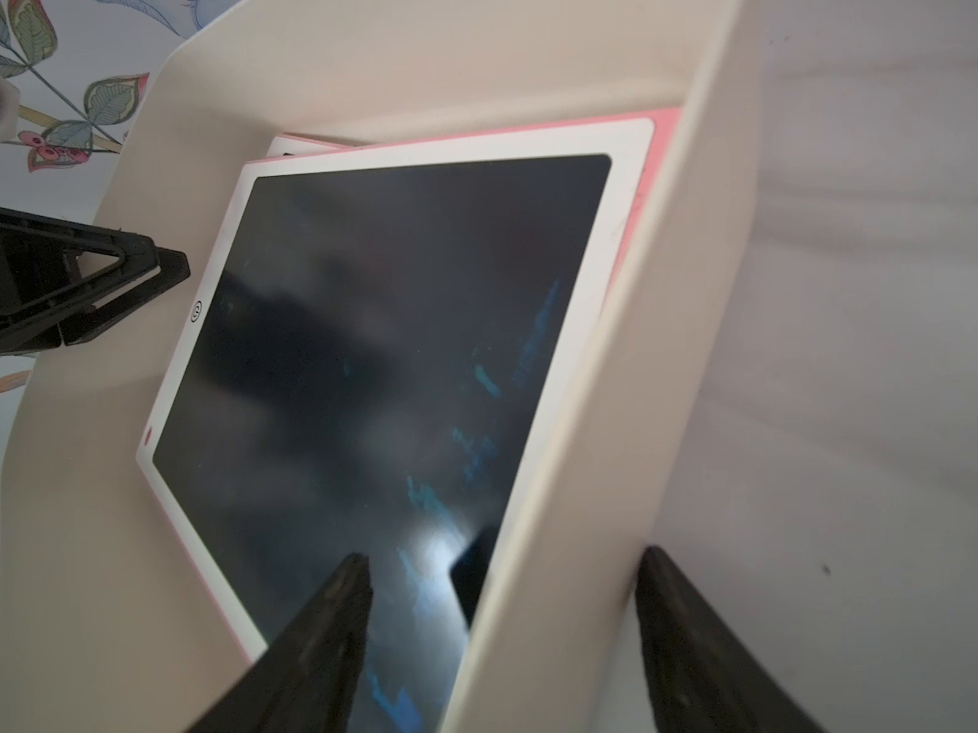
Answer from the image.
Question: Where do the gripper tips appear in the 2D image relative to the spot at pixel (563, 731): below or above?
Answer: above

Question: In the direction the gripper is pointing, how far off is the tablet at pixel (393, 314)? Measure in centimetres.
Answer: 6.8

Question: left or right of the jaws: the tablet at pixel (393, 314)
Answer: left

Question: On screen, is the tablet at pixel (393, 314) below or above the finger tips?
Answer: above

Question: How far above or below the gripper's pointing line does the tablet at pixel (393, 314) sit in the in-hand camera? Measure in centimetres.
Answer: up: 3.6

